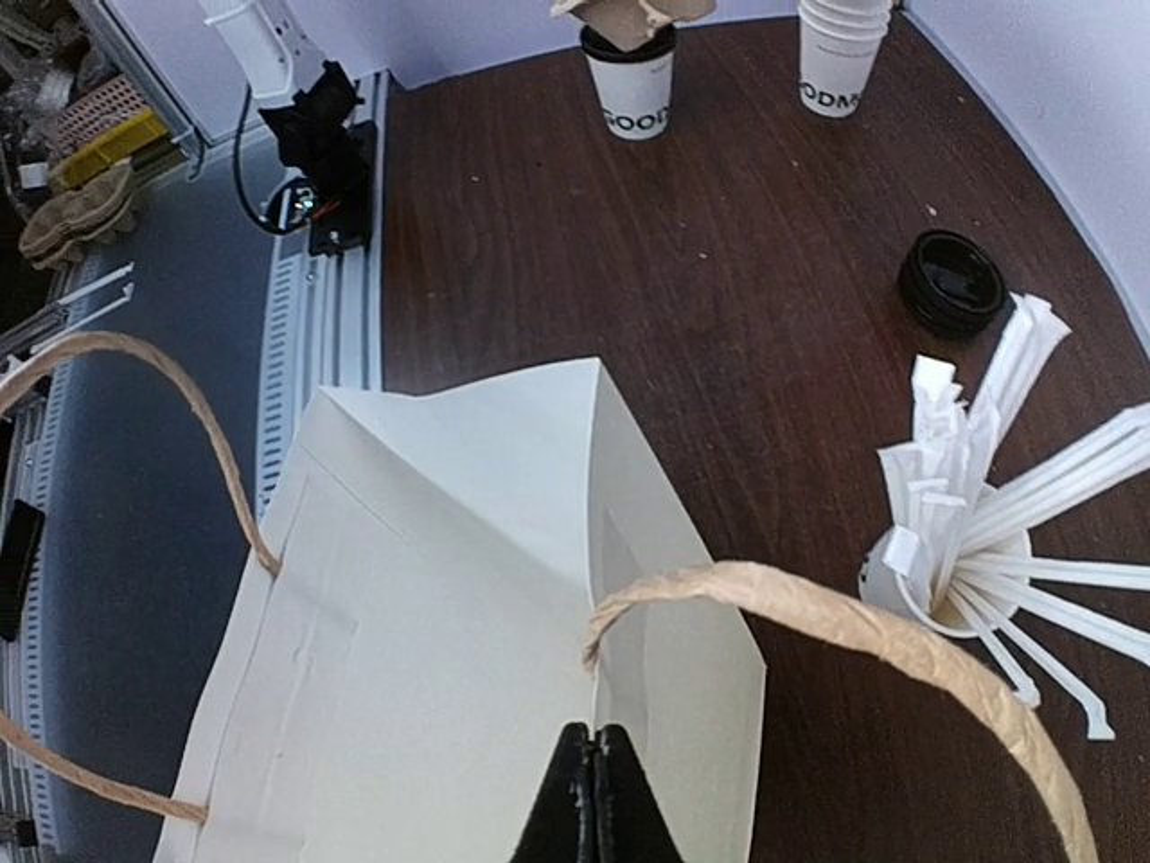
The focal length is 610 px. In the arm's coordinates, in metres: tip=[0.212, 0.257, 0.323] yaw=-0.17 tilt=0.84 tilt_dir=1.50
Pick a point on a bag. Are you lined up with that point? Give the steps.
Bag: at (345, 666)
Going straight down, the gripper lands at: (649, 700)
Offset right in the picture ≈ -0.076 m
Offset up in the picture ≈ 0.014 m
Picture right, in the arm's axes = (cos(yaw), sin(yaw)) = (cos(-0.17), sin(-0.17)) = (0.986, -0.169)
Picture up, in the arm's axes = (-sin(yaw), cos(yaw)) = (0.169, 0.986)
Move = offset right × picture right + offset up × picture up = -0.076 × (0.986, -0.169) + 0.014 × (0.169, 0.986) = (-0.073, 0.027) m
Goal = tip + move = (0.212, 0.257) + (-0.073, 0.027) = (0.139, 0.284) m
Length of the move = √((-0.073)² + 0.027²) = 0.078 m
Lined up (within 0.02 m)? 0.078 ≥ 0.02, so no
